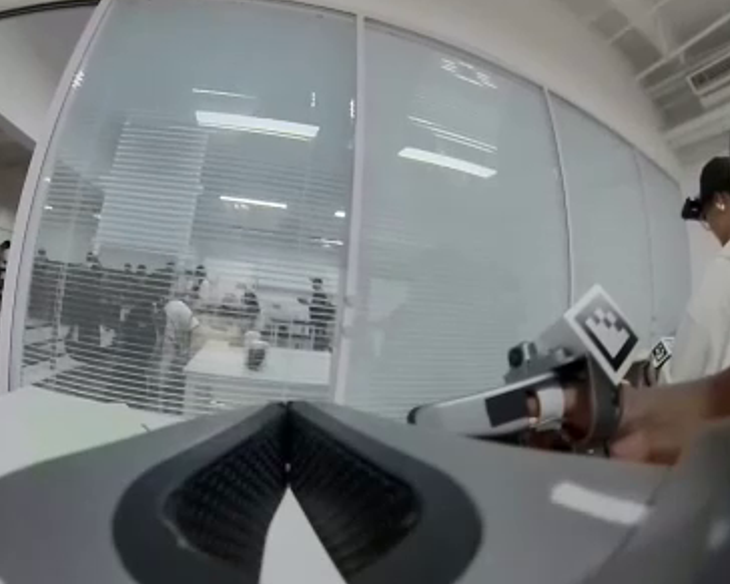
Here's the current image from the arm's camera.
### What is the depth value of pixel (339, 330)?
0.888 m

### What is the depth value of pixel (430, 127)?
1.024 m

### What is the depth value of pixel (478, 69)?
1.141 m

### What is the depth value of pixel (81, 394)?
0.623 m

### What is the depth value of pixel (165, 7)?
0.670 m

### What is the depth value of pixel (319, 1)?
0.872 m

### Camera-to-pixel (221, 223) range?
0.777 m

